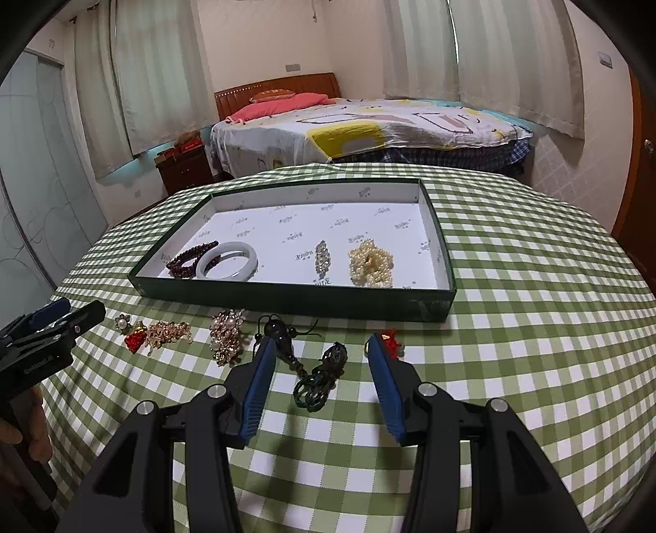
the bed at (369, 122) depth estimate - 58.0 cm
the green-checked counter at (532, 327) depth estimate - 14.9 cm
the surface at (280, 238) depth estimate - 29.2 cm
the green-walled tray at (286, 302) depth estimate - 19.1 cm
the small rhinestone brooch at (323, 256) depth estimate - 24.1 cm
the pearl-and-gold brooch at (226, 333) depth estimate - 17.8 cm
